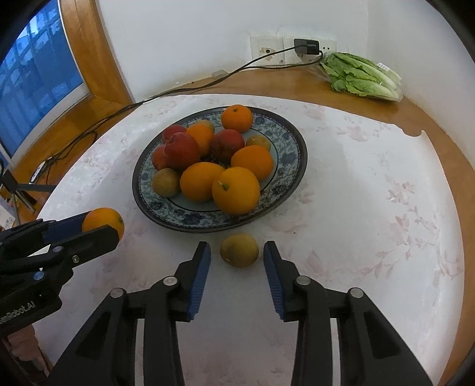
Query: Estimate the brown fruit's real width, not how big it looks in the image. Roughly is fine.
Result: I'd say 1 inch.
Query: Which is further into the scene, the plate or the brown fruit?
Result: The plate.
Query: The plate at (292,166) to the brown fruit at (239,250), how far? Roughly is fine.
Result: 3 inches or so.
